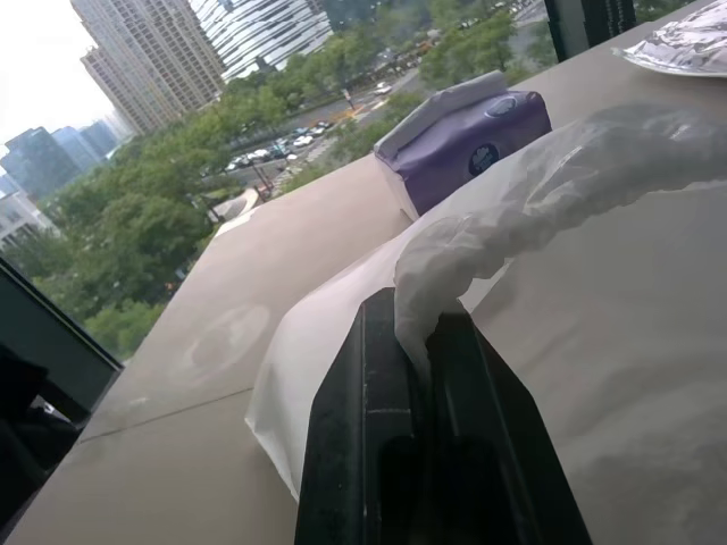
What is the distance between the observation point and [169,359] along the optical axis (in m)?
0.47

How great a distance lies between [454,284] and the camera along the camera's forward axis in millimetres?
70

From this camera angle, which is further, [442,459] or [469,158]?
[469,158]

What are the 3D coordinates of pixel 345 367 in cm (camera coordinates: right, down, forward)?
(-0.3, 1.4, 6.6)

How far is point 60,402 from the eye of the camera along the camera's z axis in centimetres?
83.1

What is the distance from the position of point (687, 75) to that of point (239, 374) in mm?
460

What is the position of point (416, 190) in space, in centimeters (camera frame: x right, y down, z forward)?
(4.1, -6.4, 35.5)

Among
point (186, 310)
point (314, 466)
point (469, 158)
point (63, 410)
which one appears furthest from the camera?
point (63, 410)

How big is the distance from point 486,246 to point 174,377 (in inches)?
16.79

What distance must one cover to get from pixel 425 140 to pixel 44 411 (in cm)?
83.4

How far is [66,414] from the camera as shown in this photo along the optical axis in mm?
827

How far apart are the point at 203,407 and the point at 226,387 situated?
2.3 centimetres

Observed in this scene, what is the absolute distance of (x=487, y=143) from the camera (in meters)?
0.35

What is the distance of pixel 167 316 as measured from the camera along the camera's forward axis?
583 millimetres

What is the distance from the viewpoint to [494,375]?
2.54 inches

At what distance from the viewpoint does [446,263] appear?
0.229 ft

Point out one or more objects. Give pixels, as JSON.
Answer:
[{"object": "drawstring bag", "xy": [534, 183]}]

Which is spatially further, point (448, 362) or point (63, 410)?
point (63, 410)
